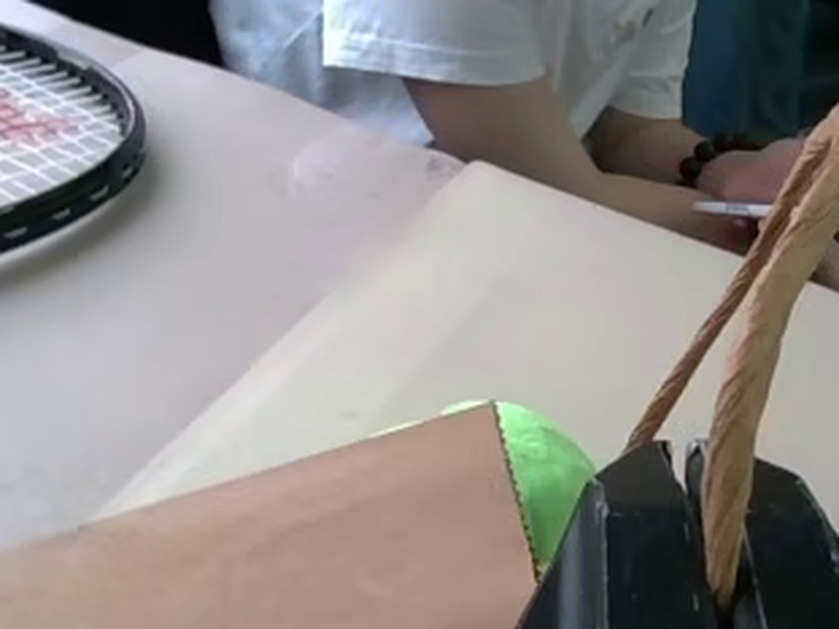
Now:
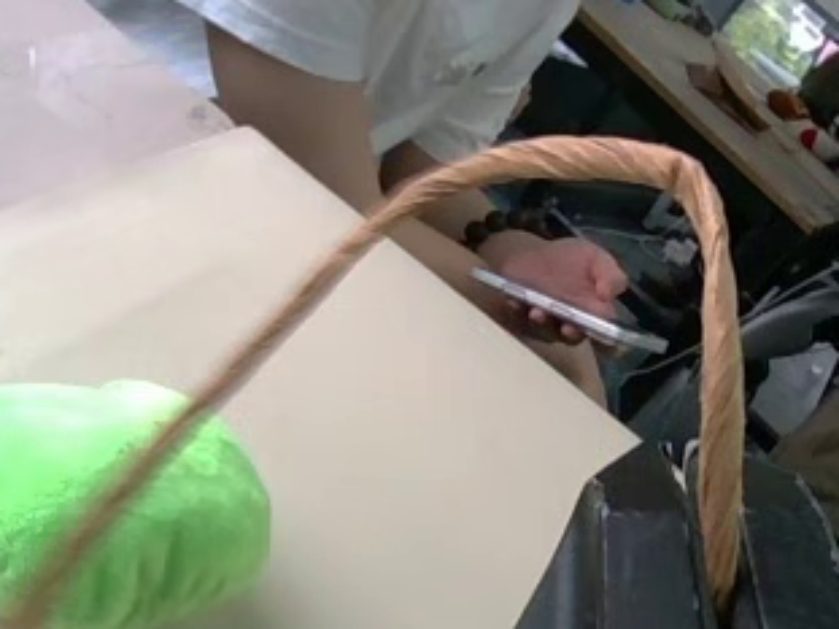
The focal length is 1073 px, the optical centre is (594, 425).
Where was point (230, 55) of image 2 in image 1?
[431, 97]
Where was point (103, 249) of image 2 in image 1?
[400, 305]
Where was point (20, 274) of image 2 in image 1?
[349, 347]
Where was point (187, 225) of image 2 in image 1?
[454, 261]
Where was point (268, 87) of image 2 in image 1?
[470, 112]
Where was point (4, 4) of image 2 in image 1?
[258, 135]
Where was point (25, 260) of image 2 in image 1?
[348, 335]
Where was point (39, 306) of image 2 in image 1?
[371, 367]
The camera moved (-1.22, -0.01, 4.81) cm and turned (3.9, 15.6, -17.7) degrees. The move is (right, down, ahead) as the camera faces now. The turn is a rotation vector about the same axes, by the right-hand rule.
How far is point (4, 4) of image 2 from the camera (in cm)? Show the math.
Match in image 1: (258, 135)
Lens distortion: too large to triangulate
Estimated depth ~ 49.9 cm
